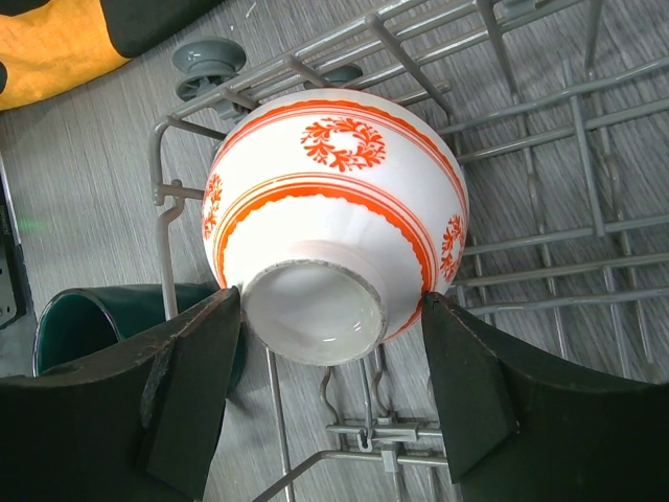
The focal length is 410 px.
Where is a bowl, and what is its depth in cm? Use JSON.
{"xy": [336, 206], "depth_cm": 12.7}
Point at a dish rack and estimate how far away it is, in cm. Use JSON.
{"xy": [321, 63], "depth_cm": 13.9}
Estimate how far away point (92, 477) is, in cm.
6.6
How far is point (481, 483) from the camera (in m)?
0.088
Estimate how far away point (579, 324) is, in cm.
17.2
